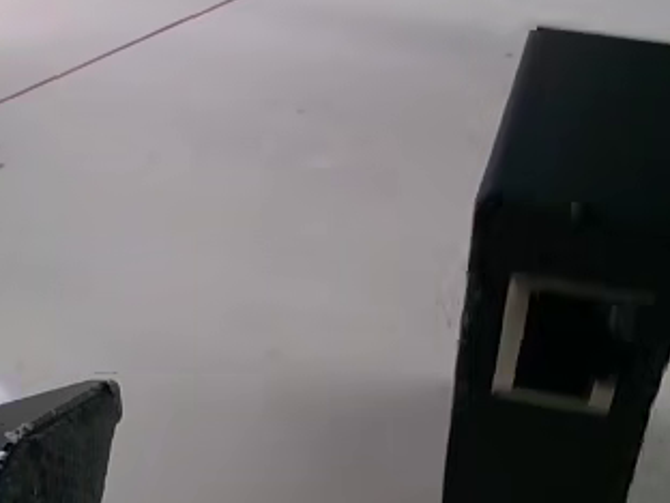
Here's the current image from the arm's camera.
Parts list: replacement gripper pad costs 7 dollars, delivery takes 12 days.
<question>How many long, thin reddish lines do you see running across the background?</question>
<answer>Just one</answer>
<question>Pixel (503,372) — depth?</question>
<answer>The depth is 8.3 cm.</answer>
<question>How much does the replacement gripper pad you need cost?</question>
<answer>7 dollars</answer>
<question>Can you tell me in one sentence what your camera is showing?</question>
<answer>A pale, mostly bare surface with a black, boxy object at the right, a dark angular piece at the lower left and a thin line across the upper left corner.</answer>
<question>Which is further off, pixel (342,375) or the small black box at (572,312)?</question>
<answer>Probably pixel (342,375).</answer>
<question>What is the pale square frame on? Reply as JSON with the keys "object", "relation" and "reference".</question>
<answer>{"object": "pale square frame", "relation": "on", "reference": "black boxy object"}</answer>
